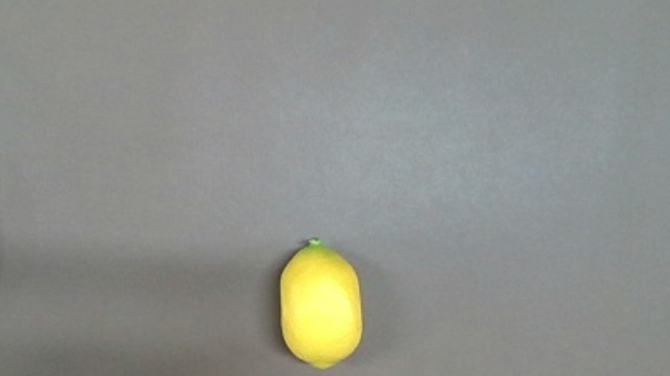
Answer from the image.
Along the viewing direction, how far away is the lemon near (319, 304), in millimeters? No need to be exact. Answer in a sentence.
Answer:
Looking through the camera, the lemon near (319, 304) is about 441 mm away.
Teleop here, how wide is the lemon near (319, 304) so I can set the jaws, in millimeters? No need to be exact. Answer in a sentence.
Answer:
A gripper closing on the lemon near (319, 304) needs an opening of about 57 mm.
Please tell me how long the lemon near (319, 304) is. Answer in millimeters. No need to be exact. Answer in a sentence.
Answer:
The maximum extent of the lemon near (319, 304) is roughly 93 mm.
